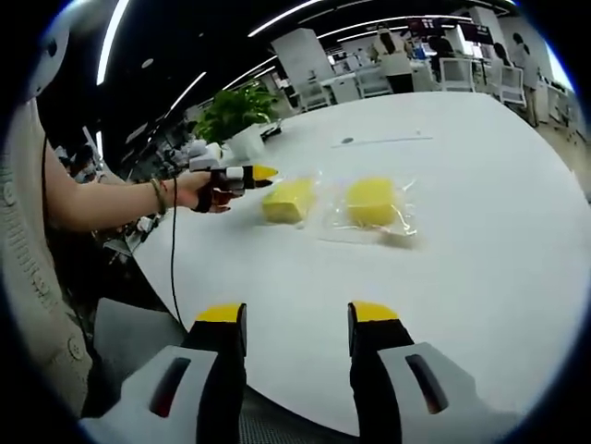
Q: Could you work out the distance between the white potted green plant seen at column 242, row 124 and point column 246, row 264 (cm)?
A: 59.3
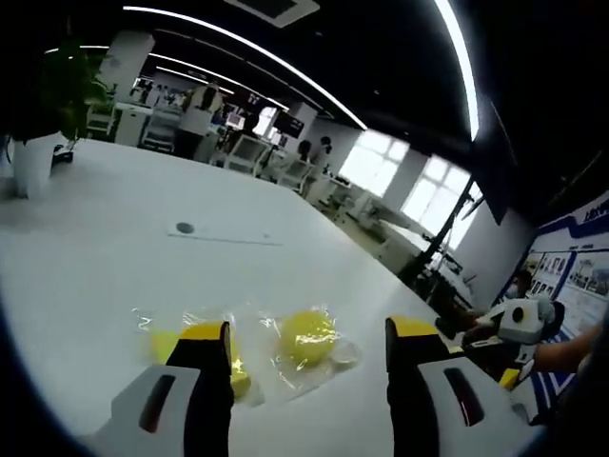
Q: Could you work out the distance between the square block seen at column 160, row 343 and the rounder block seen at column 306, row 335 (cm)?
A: 18.0
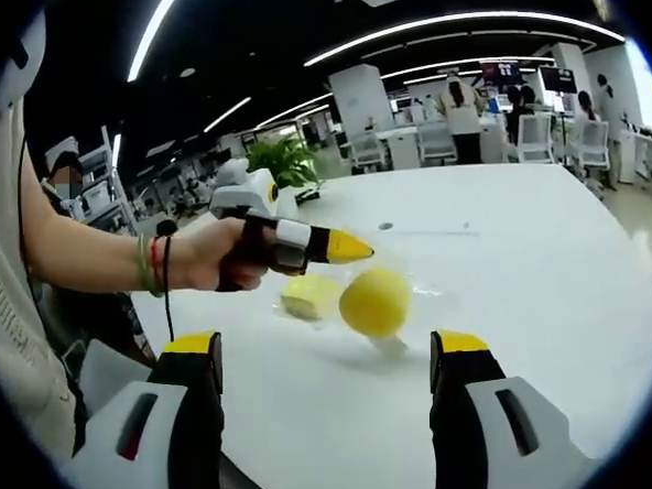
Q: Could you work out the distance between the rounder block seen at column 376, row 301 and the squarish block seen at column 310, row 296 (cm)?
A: 17.4
